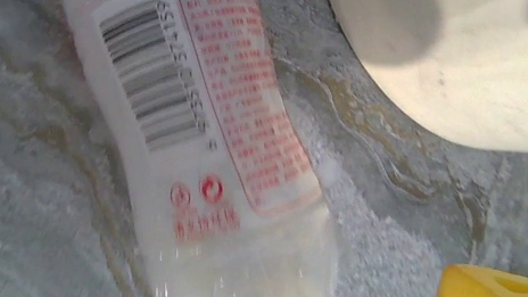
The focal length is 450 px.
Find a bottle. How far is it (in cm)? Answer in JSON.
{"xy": [234, 225], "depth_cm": 10.4}
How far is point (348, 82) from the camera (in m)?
0.197
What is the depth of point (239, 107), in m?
0.109
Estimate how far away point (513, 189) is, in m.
0.236
